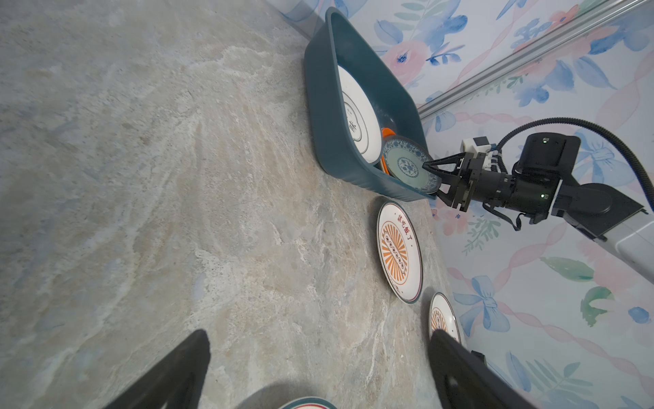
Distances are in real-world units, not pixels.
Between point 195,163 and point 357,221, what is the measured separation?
0.250m

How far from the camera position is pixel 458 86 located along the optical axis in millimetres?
685

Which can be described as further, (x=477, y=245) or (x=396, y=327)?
(x=477, y=245)

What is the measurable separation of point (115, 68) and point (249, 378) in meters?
0.254

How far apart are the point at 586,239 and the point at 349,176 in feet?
2.025

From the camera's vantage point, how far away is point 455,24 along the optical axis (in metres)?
0.494

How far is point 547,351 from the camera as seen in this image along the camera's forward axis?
1.856 ft

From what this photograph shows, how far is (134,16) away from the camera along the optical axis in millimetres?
196

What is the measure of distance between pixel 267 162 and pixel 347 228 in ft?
0.501

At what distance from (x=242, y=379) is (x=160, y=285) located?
0.317ft

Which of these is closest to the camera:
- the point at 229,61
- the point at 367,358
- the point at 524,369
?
the point at 229,61

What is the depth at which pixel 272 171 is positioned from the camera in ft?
0.877

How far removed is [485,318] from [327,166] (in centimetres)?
66.3

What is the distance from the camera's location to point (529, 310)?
589 mm

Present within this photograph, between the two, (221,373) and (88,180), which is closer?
(88,180)

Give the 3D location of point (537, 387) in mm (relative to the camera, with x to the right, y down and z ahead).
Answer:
(545, 419, 576)

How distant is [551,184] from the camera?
14.69 inches

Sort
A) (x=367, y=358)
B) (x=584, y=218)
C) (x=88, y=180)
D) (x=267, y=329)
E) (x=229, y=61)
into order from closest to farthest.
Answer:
(x=88, y=180) → (x=267, y=329) → (x=229, y=61) → (x=367, y=358) → (x=584, y=218)

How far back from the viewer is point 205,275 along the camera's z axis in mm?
186

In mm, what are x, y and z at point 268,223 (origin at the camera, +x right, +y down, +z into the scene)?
(-57, 14, 245)

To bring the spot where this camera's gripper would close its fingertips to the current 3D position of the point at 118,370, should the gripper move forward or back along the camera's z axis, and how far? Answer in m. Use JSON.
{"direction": "forward", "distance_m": 0.043}

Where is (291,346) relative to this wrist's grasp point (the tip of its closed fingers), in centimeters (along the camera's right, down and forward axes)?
(-3.0, 7.6, 13.4)

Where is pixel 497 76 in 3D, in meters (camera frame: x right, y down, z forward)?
(0.485, -0.346, 0.632)

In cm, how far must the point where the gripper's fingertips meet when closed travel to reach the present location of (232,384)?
13.6

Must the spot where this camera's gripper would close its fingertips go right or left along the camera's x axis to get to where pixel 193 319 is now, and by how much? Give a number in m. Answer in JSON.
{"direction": "left", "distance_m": 0.096}

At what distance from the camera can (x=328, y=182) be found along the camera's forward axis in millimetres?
343

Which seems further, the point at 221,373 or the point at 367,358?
the point at 367,358
